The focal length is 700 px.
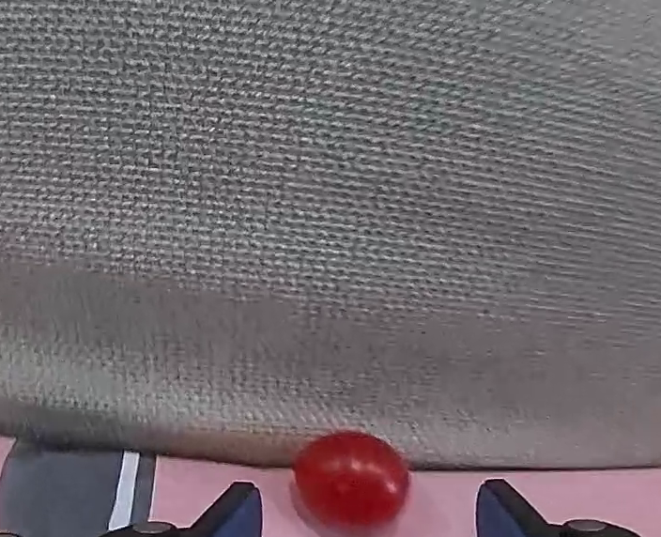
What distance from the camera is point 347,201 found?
167mm

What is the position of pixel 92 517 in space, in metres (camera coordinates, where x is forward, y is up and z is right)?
(0.174, -0.066, -0.065)

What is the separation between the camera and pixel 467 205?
0.17 m

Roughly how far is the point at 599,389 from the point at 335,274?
3.58 inches

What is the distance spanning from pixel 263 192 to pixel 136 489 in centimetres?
9.1

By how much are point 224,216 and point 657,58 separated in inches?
4.41

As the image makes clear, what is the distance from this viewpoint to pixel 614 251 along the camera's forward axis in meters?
0.18

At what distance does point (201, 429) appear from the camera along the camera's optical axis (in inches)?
7.80

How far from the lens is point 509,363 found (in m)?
0.19

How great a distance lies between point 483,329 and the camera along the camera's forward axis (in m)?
0.19

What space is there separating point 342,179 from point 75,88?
0.217 feet

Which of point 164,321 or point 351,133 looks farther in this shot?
point 164,321

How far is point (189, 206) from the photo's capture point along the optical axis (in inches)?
6.53

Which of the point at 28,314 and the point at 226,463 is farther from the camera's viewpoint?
the point at 226,463

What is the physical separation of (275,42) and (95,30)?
4.1cm

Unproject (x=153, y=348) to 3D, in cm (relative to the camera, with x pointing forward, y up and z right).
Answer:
(18.5, -2.1, -4.8)

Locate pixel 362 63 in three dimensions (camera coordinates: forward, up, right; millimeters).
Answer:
(152, 46, 7)

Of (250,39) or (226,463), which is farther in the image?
(226,463)

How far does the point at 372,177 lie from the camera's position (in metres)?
0.17

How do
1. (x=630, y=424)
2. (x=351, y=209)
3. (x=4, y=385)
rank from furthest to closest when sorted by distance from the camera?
(x=630, y=424) > (x=4, y=385) > (x=351, y=209)

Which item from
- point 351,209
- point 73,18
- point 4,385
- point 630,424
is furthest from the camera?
point 630,424

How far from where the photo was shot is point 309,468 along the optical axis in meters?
0.18

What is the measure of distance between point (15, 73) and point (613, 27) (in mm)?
139
